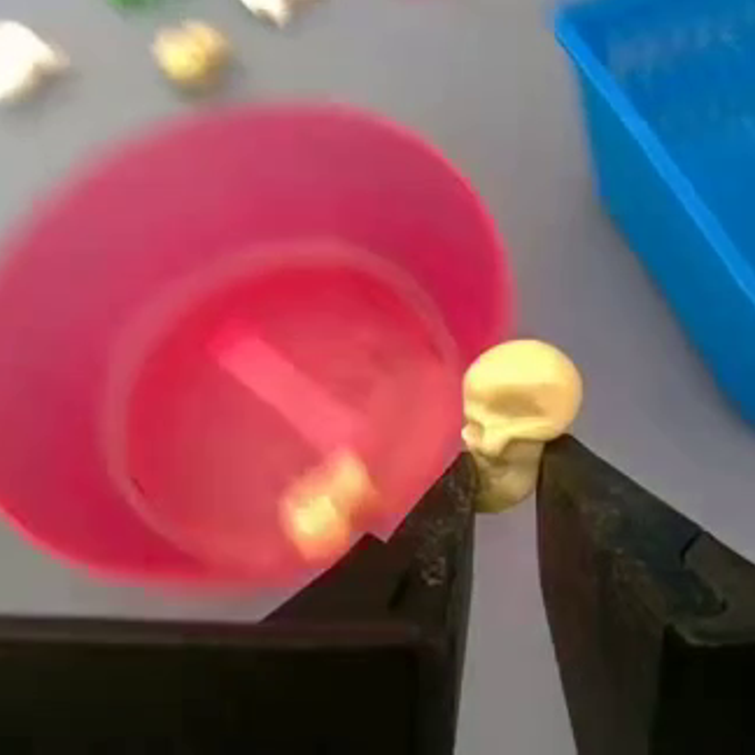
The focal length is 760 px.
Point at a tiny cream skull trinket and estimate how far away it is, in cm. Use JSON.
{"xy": [520, 411], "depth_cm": 10.1}
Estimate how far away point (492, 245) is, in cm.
16.2
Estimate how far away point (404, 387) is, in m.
0.192
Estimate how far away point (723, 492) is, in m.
0.174
